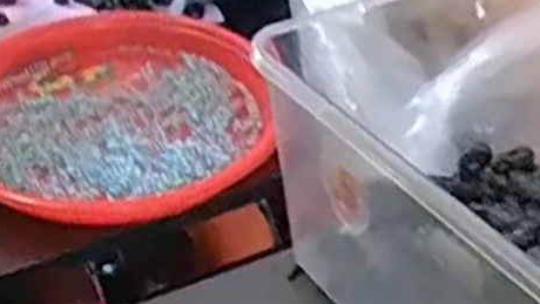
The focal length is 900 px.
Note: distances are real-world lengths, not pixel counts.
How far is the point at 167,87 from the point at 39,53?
0.11m

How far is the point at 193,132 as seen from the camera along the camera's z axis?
614 mm

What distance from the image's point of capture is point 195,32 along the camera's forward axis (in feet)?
2.35

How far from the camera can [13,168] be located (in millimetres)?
574

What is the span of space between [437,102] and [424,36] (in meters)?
0.16

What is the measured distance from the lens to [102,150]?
0.59 meters

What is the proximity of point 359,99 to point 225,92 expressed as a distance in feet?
0.35

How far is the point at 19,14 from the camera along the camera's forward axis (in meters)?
0.78

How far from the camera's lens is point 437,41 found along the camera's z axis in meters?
0.70

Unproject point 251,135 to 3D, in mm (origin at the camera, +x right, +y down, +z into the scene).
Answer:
(-13, -11, 619)

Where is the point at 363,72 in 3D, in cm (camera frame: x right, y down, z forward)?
(6.0, -5.3, 60.2)

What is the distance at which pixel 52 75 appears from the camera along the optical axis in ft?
2.26

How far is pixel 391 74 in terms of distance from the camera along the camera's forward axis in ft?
1.99

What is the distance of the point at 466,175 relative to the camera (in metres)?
0.55

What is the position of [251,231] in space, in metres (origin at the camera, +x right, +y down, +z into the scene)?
(-0.013, 0.052, 0.593)

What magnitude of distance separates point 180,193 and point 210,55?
7.11 inches
